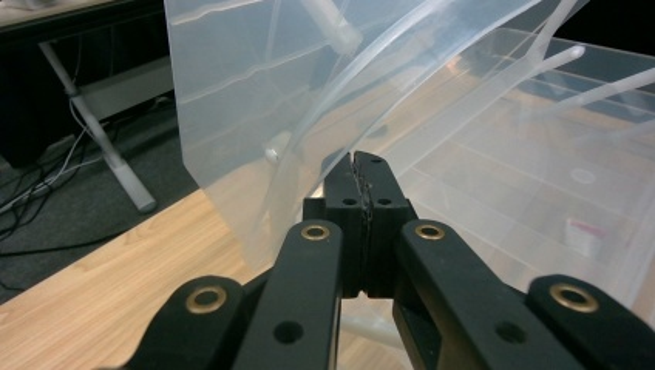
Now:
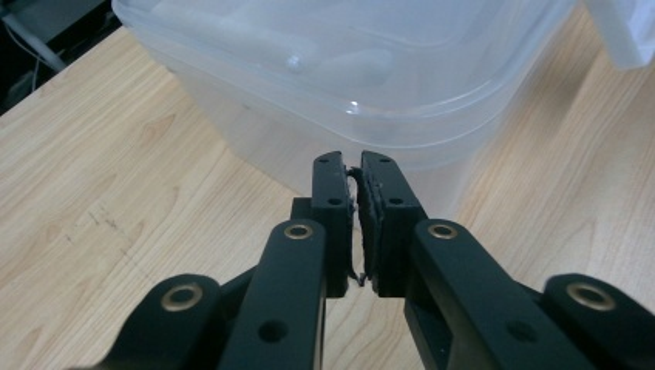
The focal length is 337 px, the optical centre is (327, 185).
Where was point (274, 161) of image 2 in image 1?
out of view
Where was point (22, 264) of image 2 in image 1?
out of view
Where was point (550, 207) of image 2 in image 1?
out of view
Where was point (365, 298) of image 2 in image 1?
out of view
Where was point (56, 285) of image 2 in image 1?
out of view
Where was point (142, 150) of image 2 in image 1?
hidden
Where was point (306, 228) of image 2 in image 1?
on the gripper
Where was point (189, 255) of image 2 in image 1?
out of view
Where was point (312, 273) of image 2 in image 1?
on the gripper
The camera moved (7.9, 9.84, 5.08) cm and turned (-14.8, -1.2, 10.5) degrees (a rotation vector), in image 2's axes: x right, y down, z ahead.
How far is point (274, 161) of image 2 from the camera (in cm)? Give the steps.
Match in image 1: out of view, so can't triangulate
Depth by eye ≈ 20.6 cm
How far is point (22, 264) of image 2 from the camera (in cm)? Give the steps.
Match in image 1: out of view, so can't triangulate
Depth by eye ≈ 23.1 cm
